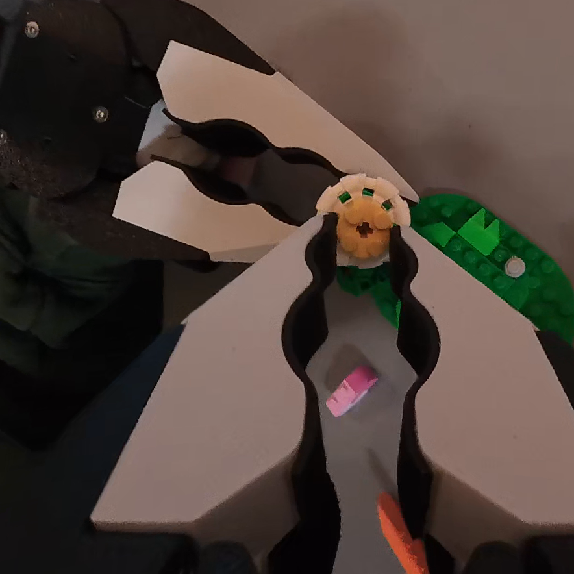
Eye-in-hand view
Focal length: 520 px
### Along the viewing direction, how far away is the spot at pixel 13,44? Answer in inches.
Around 8.0 in

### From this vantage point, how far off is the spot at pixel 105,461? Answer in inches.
Around 3.0 in

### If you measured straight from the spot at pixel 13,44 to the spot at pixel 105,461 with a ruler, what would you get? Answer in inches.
Around 7.2 in

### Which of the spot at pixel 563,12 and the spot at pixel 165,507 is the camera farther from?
The spot at pixel 563,12

